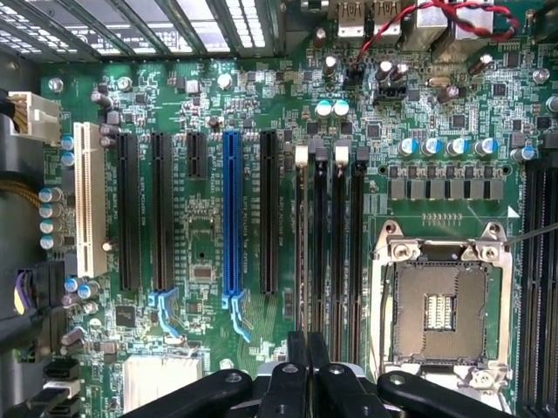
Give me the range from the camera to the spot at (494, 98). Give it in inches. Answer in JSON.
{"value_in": 7.3}

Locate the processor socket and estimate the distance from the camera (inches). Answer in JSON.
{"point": [436, 305], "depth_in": 7.6}

